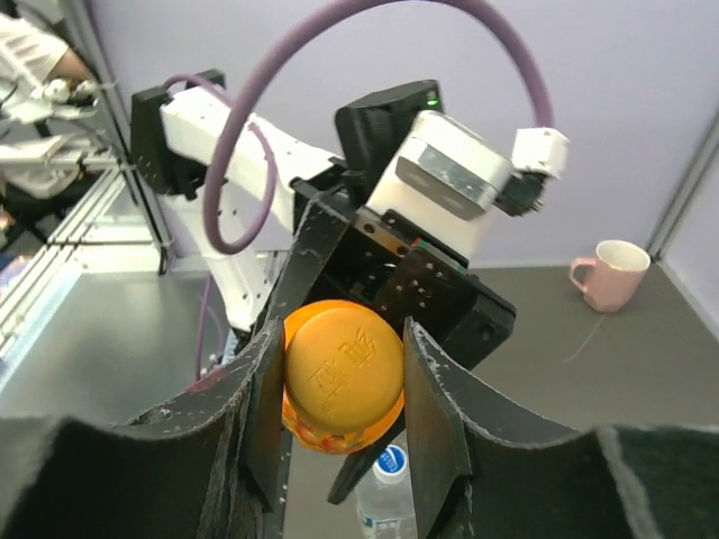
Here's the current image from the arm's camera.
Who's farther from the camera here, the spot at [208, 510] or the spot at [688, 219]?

The spot at [688, 219] is farther.

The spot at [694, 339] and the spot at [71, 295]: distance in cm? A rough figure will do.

My estimate is 114 cm.

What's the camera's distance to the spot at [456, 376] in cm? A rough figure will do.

10 cm, roughly.

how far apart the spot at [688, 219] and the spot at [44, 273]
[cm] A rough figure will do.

Roughly 129 cm in a straight line.

